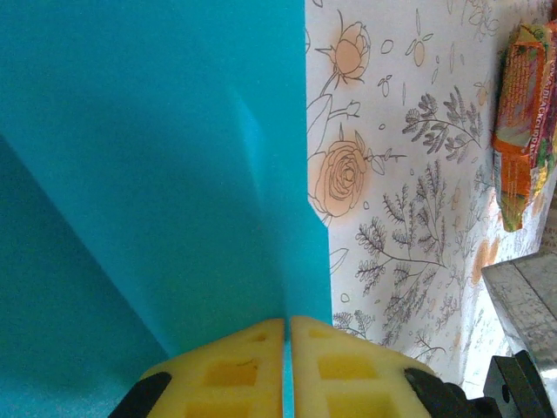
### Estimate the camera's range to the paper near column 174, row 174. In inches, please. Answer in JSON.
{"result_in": 2.8}

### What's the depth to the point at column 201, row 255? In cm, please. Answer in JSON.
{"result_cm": 8.0}

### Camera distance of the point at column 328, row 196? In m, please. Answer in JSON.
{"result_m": 0.112}

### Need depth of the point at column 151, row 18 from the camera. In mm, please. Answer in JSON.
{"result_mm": 61}

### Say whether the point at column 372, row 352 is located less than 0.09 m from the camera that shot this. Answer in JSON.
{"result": true}

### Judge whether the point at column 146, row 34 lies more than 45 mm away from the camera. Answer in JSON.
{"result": true}

